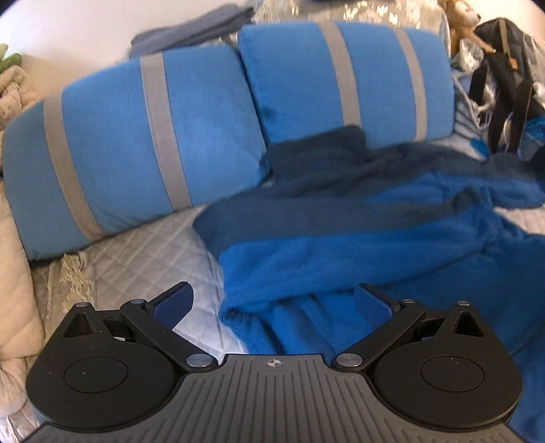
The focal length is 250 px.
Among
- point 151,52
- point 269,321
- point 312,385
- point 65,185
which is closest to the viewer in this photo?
point 312,385

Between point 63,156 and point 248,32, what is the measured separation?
1.288 feet

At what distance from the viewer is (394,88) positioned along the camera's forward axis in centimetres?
42.3

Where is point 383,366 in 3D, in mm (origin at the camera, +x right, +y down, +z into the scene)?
(29, 37, 55)

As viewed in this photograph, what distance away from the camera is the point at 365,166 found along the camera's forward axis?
41.3 centimetres

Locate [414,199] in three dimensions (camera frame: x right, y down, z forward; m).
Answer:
(0.238, -0.045, 0.376)

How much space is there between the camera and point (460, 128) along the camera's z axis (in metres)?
0.50

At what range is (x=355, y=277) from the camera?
10.81 inches

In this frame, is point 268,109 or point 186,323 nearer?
point 186,323

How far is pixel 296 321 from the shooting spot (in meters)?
0.25

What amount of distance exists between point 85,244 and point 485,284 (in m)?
0.66

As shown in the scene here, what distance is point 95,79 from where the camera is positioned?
288mm

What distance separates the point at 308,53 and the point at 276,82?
0.283 feet

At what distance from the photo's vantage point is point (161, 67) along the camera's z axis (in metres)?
0.33

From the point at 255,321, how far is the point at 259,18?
1.849 ft

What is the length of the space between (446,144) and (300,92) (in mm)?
400

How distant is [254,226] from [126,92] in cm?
30.5

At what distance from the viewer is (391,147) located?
457 millimetres

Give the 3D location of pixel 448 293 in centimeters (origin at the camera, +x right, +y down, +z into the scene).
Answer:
(22.1, 8.5, 25.3)

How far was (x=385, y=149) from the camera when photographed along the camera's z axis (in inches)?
17.91

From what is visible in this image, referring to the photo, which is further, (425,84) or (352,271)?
(425,84)

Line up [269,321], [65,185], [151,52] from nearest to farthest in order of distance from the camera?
[269,321] < [65,185] < [151,52]
